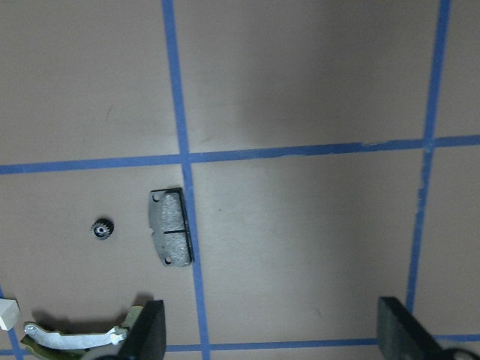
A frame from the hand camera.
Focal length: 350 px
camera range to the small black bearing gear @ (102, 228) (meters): 0.41
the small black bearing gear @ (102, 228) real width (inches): 1
